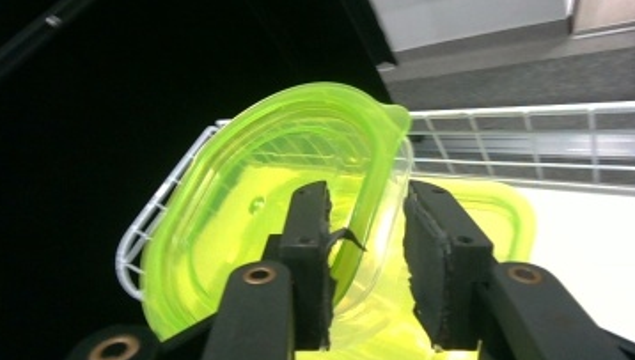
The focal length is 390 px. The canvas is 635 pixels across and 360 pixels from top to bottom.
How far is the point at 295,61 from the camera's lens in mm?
1378

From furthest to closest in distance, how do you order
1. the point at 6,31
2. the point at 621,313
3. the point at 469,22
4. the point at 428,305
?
the point at 469,22
the point at 6,31
the point at 621,313
the point at 428,305

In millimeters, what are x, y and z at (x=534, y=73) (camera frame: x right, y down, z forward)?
(800, -392, 1389)

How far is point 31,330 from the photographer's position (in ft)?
3.274

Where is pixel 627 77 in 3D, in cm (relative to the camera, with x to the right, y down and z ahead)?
(98.9, -32.9, 118.8)

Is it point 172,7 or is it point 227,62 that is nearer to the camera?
point 172,7

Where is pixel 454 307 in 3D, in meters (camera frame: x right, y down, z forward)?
(0.028, 0.026, 0.077)

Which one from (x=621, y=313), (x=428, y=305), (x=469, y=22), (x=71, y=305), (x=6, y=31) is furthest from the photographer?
(x=469, y=22)

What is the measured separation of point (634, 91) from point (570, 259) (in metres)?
1.337

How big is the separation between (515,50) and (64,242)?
5.497 ft

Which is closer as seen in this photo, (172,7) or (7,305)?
(7,305)

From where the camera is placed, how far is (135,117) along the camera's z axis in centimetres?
110.6

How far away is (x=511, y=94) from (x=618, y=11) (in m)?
0.508

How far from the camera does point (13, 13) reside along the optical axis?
910mm

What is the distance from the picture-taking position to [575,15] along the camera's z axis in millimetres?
1462

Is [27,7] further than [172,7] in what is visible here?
No

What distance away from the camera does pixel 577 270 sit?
0.539 feet

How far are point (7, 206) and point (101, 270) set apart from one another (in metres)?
0.280

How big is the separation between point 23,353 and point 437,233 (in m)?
1.267

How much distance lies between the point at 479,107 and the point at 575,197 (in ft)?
4.443

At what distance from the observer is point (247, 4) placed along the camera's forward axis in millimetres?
1279

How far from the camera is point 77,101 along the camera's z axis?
100.1 centimetres

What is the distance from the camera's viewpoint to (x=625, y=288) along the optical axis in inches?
5.95
